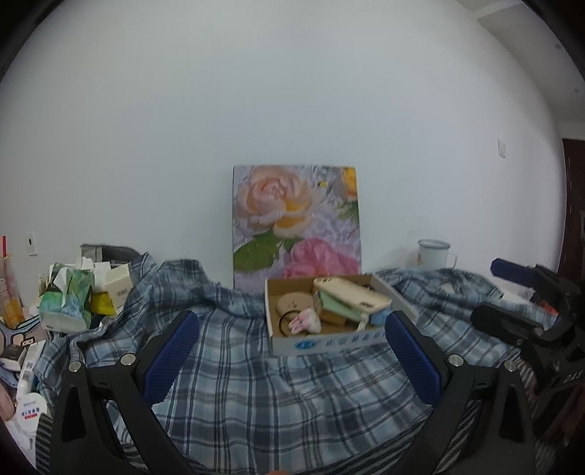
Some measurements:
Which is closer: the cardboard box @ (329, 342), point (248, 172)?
the cardboard box @ (329, 342)
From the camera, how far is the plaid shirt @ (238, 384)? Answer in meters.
0.237 meters
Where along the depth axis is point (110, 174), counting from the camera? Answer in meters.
0.445 meters
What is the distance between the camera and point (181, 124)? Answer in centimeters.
46.3 centimeters
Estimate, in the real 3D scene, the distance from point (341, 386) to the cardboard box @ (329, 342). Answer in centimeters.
6.9 centimeters
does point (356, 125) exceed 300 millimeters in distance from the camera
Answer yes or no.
yes
